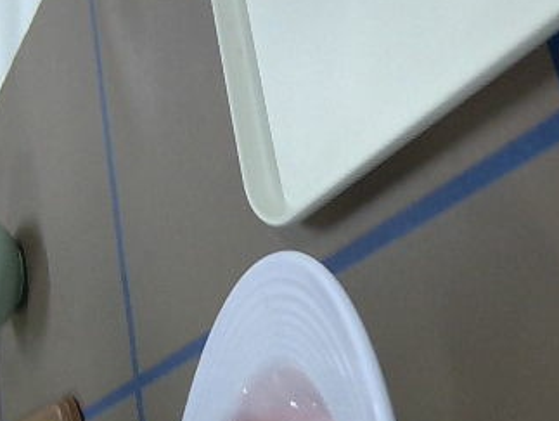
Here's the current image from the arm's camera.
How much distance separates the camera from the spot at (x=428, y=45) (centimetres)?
31.5 cm
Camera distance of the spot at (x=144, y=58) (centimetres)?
56.6 cm
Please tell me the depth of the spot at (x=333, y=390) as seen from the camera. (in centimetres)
17.9 cm
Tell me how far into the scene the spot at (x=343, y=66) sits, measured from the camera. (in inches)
14.3 in
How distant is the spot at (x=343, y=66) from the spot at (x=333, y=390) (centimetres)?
21.3 cm
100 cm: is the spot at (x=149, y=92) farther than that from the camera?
No
